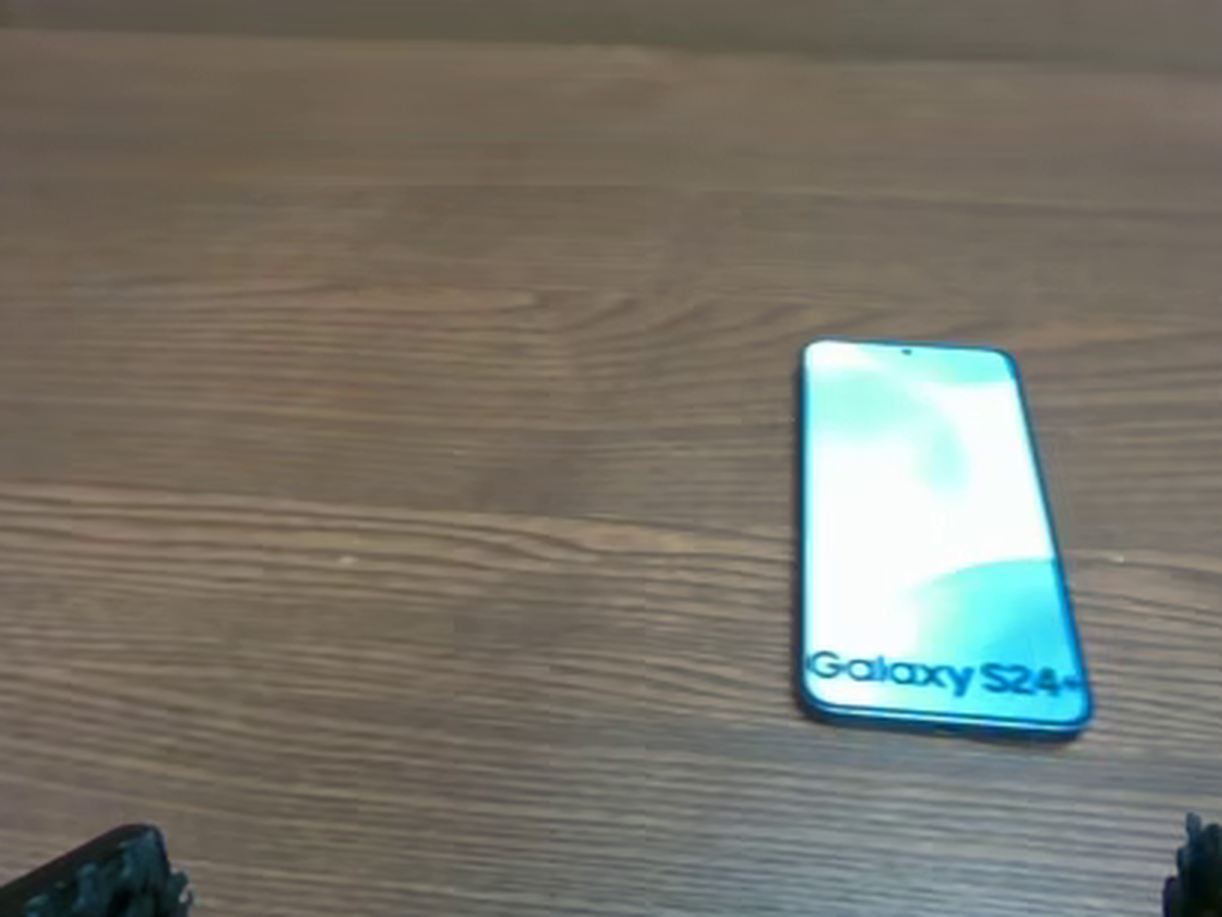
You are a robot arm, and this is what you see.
**Not the length, the width: how wide is the phone at x=939, y=652? A rough figure will do.**
7 cm

**What depth would a depth sensor at the camera report for the phone at x=939, y=652? A rough figure will do.**
26 cm

